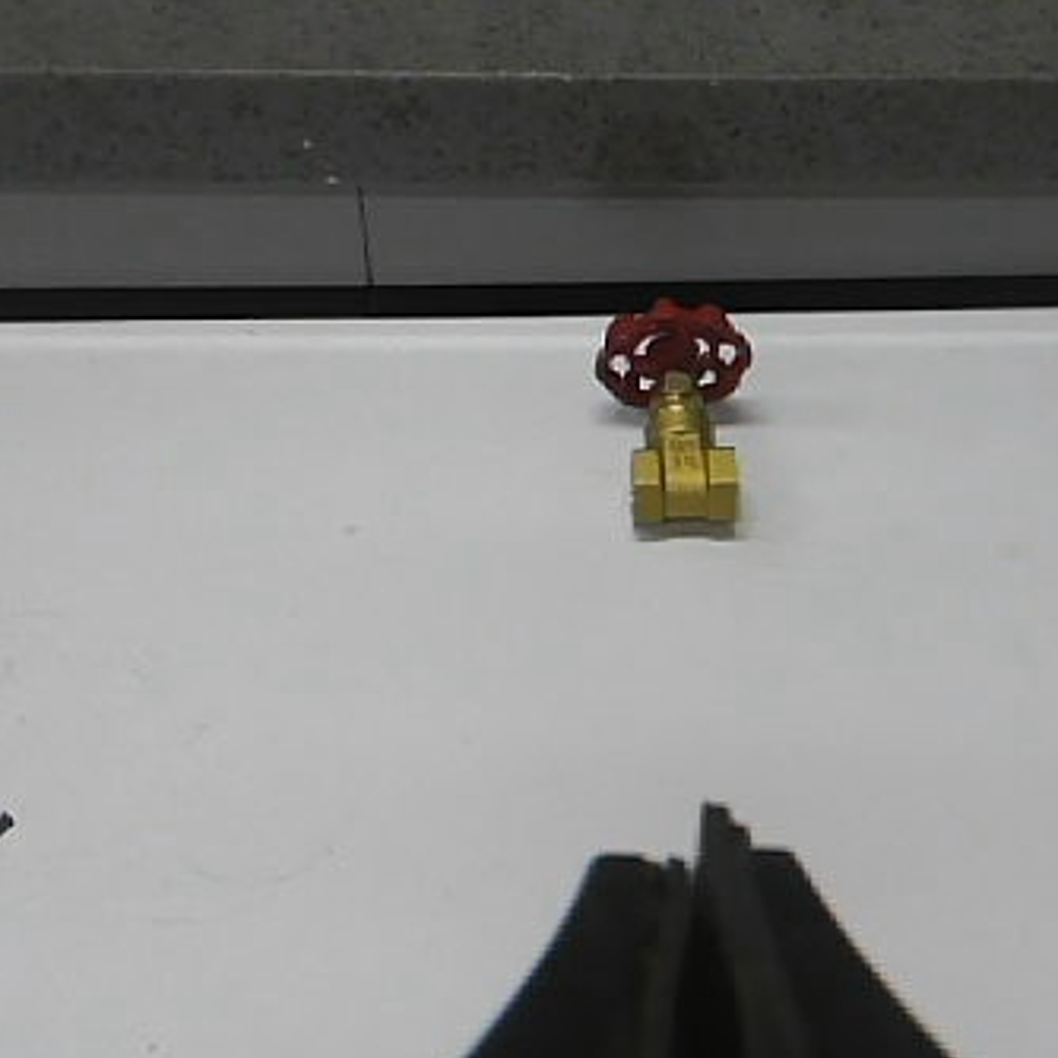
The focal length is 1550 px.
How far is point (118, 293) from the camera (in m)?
0.58
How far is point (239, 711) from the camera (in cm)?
44.0
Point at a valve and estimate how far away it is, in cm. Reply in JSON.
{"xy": [673, 359], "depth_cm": 51.8}
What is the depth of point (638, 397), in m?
0.53
